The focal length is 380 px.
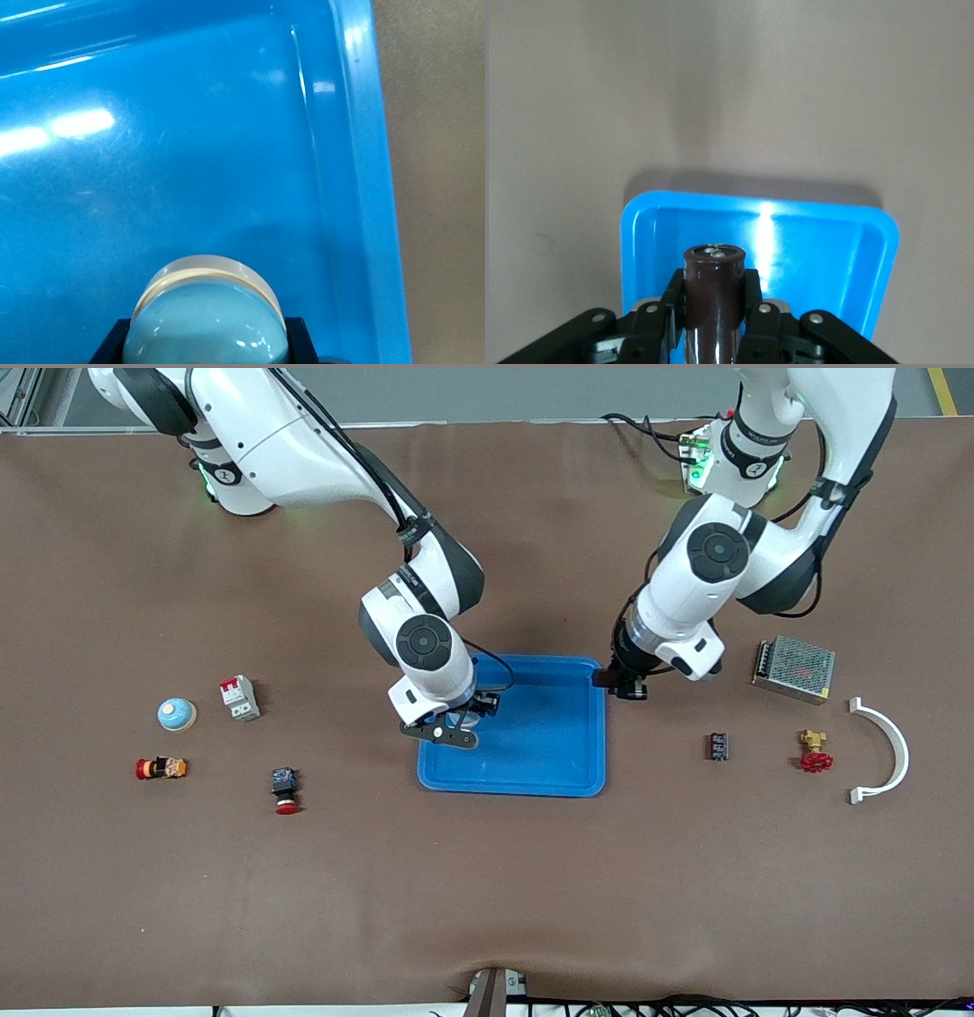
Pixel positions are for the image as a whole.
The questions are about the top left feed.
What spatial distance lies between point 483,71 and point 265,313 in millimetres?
142

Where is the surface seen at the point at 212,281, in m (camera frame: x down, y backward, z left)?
(0.034, -0.129, 0.010)

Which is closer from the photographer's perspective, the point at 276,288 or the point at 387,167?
the point at 387,167

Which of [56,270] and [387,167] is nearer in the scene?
[387,167]

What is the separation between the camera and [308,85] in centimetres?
16.8

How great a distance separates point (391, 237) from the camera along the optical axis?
15.3cm

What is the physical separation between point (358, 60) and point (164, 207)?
106 millimetres

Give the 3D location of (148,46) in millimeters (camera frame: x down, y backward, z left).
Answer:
(-60, -169, 42)

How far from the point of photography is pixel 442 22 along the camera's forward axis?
16.6 centimetres

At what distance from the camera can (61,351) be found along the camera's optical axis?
0.200 metres

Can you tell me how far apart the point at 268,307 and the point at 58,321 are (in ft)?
0.428

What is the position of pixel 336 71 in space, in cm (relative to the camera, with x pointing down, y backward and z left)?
(-4.2, -14.6, -3.5)

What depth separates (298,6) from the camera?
0.501 ft

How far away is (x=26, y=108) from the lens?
6.93 inches

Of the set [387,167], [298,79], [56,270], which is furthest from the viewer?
[56,270]

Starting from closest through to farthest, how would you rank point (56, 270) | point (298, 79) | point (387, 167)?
1. point (387, 167)
2. point (298, 79)
3. point (56, 270)

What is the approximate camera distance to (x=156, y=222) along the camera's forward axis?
0.601ft

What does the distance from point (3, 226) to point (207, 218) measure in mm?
104

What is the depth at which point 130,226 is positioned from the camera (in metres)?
0.184

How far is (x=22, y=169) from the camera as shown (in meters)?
0.182

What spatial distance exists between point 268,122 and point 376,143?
49 millimetres

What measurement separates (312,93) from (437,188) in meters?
0.075
